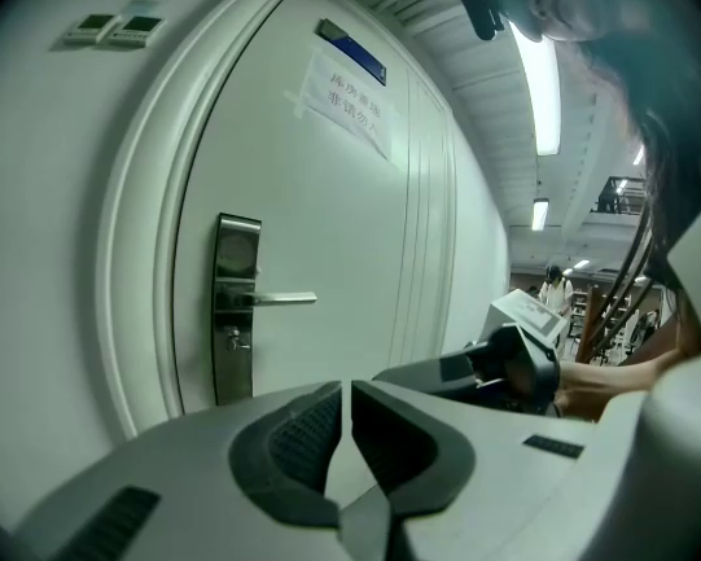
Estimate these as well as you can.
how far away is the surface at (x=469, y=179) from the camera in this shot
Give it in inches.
43.2
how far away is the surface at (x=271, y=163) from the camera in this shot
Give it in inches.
12.0
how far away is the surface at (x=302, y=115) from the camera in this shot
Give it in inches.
12.9
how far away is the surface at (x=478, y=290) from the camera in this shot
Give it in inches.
53.9
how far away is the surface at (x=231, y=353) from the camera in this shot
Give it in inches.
11.0
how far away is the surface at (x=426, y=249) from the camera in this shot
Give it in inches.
27.6
